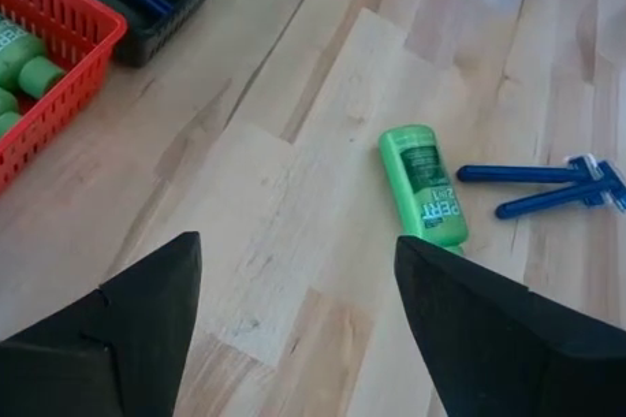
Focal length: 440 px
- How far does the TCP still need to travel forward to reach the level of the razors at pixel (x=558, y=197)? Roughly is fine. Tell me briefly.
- Still 20 cm.
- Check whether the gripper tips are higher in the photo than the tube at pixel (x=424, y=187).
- No.
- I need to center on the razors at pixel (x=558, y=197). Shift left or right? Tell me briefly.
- Right, judging by the image.
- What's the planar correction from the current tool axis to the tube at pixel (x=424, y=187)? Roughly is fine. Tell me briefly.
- Shift 9 cm right and 5 cm down.
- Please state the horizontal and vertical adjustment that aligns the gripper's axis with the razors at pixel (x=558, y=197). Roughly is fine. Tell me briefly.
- Move 21 cm right and 7 cm down.
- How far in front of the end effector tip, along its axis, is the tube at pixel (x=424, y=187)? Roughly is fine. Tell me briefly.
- The tube at pixel (x=424, y=187): 16 cm.
